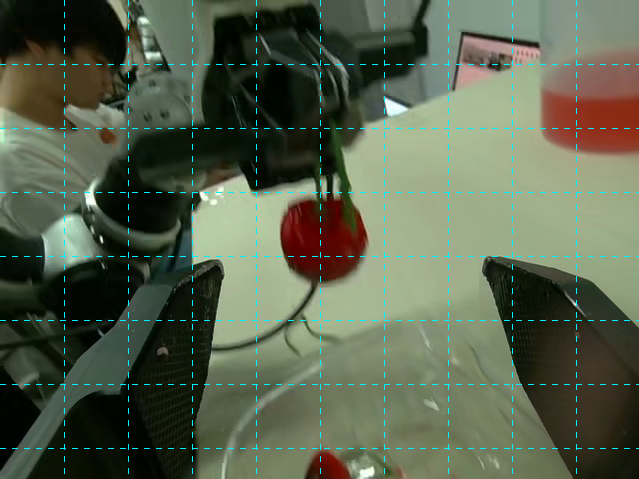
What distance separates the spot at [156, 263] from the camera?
30.7cm.

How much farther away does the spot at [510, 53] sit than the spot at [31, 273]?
59.1cm.

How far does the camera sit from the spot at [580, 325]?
6.6cm.

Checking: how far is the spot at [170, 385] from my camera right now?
6.7cm.

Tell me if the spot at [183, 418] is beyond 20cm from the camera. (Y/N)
N.

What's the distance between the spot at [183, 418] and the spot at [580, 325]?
7.1cm.

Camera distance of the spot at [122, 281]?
27.4cm.

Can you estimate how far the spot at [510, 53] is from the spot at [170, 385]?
100.6cm.

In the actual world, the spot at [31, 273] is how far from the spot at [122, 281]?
5.9cm.

